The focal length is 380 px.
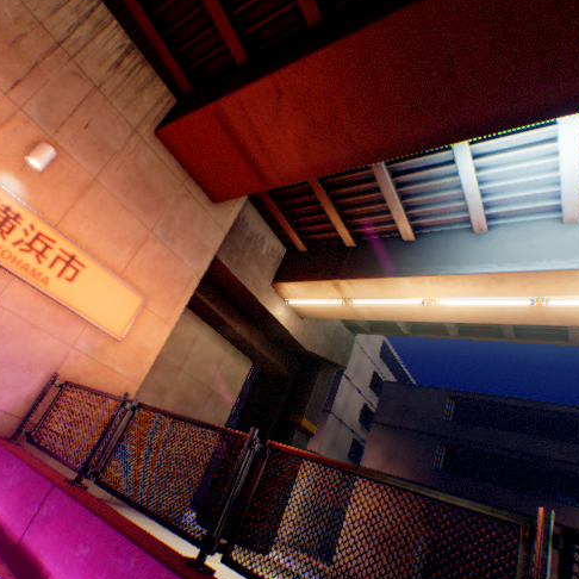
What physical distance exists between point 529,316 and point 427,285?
249 centimetres

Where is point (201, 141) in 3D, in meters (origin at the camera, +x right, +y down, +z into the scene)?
(-1.89, -3.15, 8.56)

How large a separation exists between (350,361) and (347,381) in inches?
61.8

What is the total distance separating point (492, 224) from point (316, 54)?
19.0 feet

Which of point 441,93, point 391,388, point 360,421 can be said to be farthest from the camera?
point 360,421

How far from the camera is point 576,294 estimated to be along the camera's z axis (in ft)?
26.6

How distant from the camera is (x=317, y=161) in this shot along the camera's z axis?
25.7 feet

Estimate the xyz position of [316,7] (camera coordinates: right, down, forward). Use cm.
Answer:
(45, -468, 689)

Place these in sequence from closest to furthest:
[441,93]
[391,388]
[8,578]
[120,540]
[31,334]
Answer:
[120,540] → [8,578] → [441,93] → [31,334] → [391,388]

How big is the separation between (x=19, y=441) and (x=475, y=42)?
9240 mm

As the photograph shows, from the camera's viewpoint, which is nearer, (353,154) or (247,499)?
(247,499)

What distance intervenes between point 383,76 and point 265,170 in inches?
127

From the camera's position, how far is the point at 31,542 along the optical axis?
12.7 feet

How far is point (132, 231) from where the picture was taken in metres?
8.39

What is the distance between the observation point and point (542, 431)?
66.8 feet

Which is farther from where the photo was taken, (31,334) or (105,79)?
(105,79)

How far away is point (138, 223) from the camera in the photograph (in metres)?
8.51

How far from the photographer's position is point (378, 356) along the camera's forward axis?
32.5 metres

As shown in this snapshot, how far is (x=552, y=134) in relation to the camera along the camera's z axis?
7406 millimetres

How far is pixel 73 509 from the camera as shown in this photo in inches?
152

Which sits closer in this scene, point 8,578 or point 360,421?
point 8,578

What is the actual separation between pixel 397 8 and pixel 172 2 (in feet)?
16.4

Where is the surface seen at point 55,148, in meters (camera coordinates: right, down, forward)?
(-4.31, -2.56, 7.29)
